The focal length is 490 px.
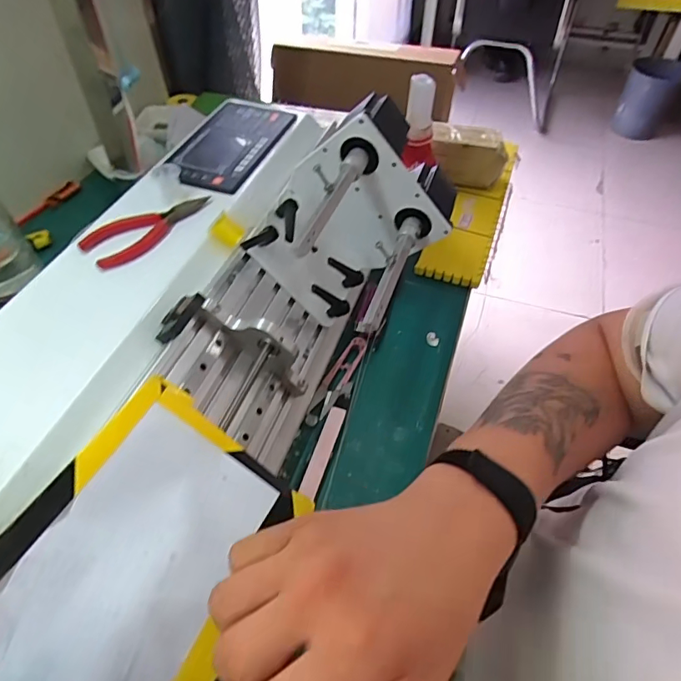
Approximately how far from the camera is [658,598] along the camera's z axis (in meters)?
0.246

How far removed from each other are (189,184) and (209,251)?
0.289ft

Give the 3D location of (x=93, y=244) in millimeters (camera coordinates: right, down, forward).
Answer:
(-222, -87, 443)

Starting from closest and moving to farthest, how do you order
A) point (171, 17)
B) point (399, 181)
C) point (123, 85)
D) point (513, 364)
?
point (399, 181) < point (123, 85) < point (171, 17) < point (513, 364)

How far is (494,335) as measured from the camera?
1.527 metres

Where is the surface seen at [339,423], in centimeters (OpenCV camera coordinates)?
(-0.1, 7.9, 47.0)

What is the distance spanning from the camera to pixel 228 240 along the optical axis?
1.496 ft

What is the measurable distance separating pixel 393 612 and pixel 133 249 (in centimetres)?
36.6

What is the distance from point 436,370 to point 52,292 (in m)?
0.370

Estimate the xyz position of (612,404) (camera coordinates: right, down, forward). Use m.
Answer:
(0.206, 0.048, 0.373)

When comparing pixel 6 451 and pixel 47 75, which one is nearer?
pixel 6 451

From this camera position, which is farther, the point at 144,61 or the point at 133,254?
the point at 144,61

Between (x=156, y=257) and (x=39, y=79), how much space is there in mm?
444

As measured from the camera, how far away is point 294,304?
48.1 centimetres

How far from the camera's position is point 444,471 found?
30.8 cm

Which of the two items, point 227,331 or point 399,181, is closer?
point 227,331

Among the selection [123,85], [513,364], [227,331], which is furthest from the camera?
[513,364]

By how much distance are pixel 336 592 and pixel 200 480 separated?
13.9 centimetres

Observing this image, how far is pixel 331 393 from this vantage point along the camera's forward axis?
1.629ft

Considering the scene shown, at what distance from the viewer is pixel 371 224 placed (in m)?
0.502

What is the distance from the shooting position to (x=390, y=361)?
1.764 feet

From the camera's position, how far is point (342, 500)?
0.434m
